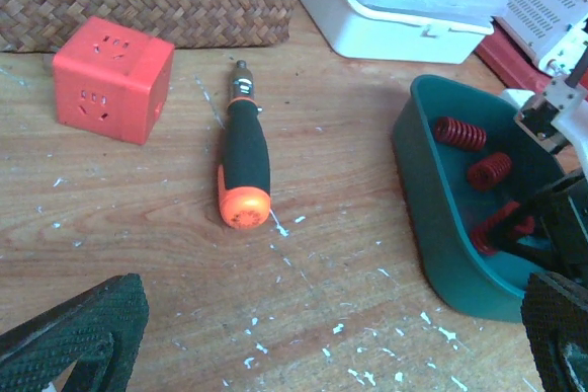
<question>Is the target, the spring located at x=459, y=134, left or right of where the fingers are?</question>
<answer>Pretty sure it's right.</answer>
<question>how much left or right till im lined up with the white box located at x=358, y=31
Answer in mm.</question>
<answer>Roughly 28 millimeters to the right for the white box located at x=358, y=31.</answer>
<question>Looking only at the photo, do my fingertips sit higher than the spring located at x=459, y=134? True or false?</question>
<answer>False.</answer>
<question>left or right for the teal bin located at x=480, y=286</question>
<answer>Right!</answer>
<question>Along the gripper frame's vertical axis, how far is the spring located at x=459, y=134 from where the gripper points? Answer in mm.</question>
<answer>The gripper's vertical error to the spring located at x=459, y=134, expressed in its own frame, is 97 millimeters down.</answer>
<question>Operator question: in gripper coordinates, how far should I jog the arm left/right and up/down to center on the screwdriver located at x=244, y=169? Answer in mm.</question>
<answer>To center the screwdriver located at x=244, y=169 on the tool axis, the gripper moves 62 millimeters to the left and 55 millimeters down.</answer>
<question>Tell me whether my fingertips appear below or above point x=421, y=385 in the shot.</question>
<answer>The fingertips appear above point x=421, y=385 in the shot.</answer>
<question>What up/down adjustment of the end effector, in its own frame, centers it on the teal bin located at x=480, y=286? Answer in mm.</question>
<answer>In gripper coordinates, the vertical correction needed to align with the teal bin located at x=480, y=286 is 126 millimeters down.</answer>
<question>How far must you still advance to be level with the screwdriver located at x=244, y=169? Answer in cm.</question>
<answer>17 centimeters in the pointing direction.</answer>
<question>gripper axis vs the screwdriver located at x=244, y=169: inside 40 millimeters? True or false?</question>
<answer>False</answer>
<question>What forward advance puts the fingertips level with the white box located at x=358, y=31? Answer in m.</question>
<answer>Still 0.41 meters.</answer>
